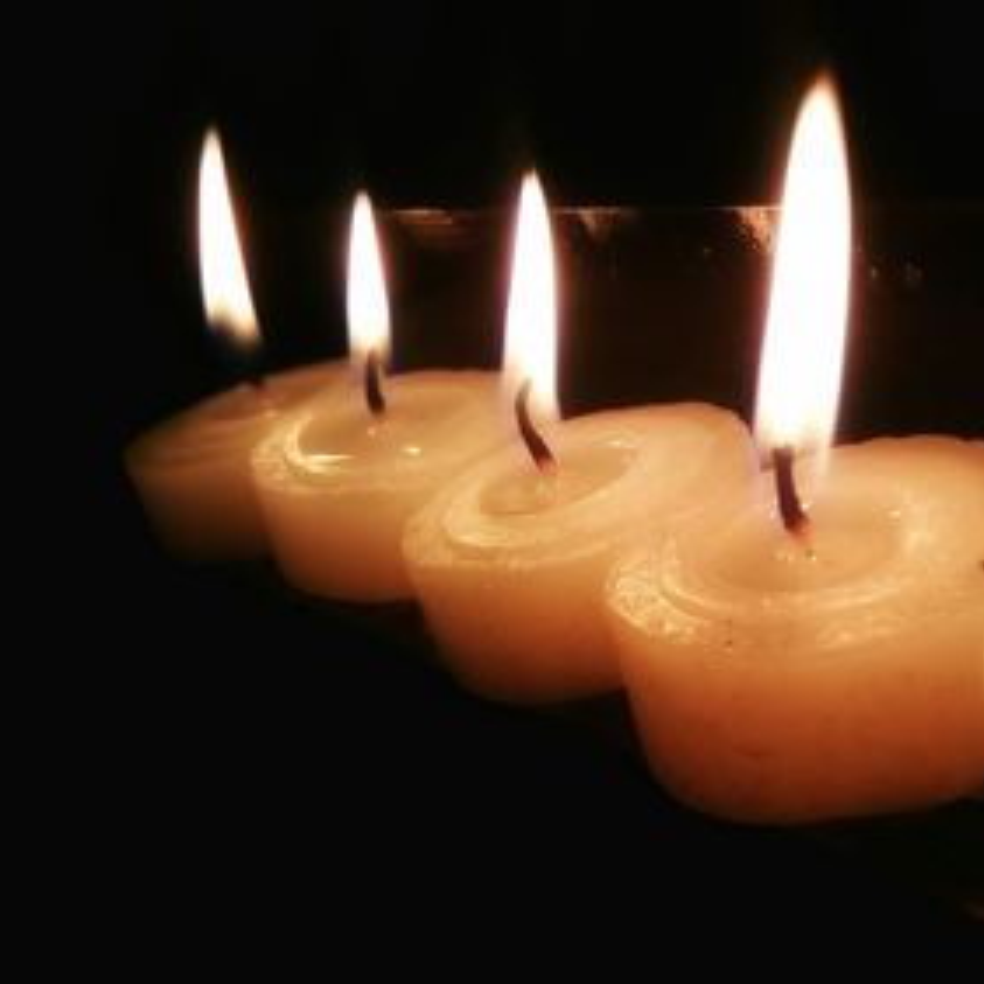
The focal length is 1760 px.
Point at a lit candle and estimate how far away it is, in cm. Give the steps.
Pixel: (828, 572)
Opposite edges: (807, 817), (828, 89)
Size in the image = √((828 - 807)² + (817 - 89)²) = 728 px
True size ≈ 6.0 cm
Distance = focal length × true size / size in the image = 1760 × 6.0 / 728 = 14.5 cm
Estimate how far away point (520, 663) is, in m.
0.17
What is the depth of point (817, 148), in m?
0.16
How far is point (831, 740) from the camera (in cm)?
14.1
